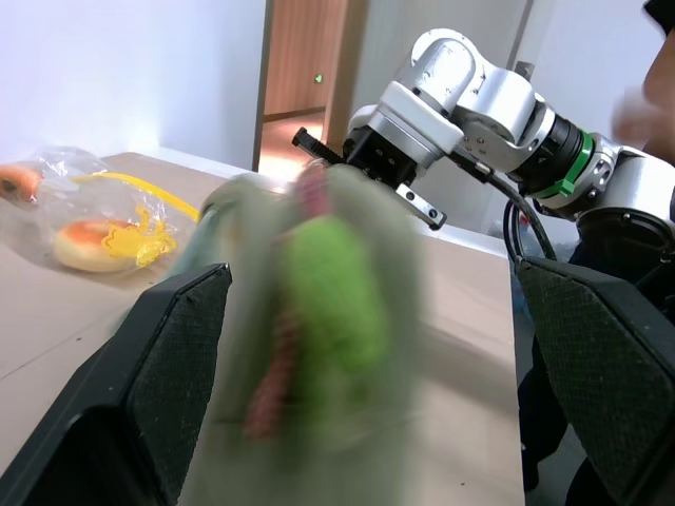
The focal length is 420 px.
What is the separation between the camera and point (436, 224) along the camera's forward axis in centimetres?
30.2

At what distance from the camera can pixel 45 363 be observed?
32.1 cm

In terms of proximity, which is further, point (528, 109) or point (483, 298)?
point (483, 298)

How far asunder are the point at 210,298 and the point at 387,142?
20.7 cm

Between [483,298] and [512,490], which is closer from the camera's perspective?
[512,490]

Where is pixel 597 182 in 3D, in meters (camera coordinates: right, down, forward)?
(0.192, -0.052, 0.307)

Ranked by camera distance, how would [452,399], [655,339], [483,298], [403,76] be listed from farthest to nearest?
[483,298]
[452,399]
[403,76]
[655,339]

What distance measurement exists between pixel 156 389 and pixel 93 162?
27.60 inches

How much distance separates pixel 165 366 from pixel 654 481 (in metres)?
0.078

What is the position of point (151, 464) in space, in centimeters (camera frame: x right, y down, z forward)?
(-2.8, 3.2, 6.1)

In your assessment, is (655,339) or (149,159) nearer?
(655,339)

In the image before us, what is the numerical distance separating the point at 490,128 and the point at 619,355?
0.855 feet

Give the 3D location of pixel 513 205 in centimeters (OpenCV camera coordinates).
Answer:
(15.1, -4.1, 36.4)

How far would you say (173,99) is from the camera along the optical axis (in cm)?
89.5

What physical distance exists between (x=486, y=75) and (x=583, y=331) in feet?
0.896

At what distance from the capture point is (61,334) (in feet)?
1.157

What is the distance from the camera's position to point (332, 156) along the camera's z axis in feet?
0.968

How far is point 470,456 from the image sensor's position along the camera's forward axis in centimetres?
30.9

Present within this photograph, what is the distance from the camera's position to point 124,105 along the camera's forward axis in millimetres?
791

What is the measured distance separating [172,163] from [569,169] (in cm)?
72.2

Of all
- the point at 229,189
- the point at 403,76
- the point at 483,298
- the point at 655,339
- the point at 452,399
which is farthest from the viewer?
the point at 483,298

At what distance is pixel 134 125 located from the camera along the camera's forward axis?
0.826 m

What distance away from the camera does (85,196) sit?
454 mm
